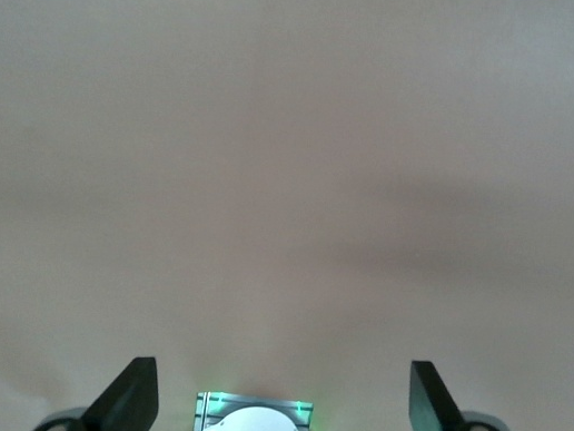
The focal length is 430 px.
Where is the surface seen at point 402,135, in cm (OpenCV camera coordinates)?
(15.5, -10.8, 57.0)

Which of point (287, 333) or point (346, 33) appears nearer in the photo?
point (346, 33)

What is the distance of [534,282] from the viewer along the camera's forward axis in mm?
649

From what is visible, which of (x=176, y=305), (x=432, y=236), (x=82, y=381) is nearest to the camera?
(x=432, y=236)

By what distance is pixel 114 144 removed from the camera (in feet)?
1.896

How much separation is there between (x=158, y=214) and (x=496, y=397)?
64.5 centimetres

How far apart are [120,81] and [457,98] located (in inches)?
17.06

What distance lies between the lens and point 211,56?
1.762 ft

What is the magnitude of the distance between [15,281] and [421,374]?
2.228 feet

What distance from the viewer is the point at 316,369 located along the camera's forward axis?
708 millimetres

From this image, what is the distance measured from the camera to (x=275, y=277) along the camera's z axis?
0.647m

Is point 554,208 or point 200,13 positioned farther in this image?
point 554,208

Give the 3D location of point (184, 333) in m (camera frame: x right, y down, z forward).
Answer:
(-0.159, 0.184, 0.684)

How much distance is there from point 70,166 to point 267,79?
28.6 cm

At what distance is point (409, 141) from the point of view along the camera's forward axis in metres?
0.573

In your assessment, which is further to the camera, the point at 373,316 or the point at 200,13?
the point at 373,316

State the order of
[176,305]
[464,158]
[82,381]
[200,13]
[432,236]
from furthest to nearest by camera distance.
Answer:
1. [82,381]
2. [176,305]
3. [432,236]
4. [464,158]
5. [200,13]

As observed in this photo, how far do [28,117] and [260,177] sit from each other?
30.3 cm

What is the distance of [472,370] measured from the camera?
0.709 meters

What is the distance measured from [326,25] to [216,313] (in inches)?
17.32

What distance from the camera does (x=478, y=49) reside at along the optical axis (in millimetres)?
531

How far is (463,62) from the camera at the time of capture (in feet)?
1.762

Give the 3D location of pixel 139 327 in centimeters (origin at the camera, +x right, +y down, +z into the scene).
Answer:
(-22.6, 17.3, 67.9)
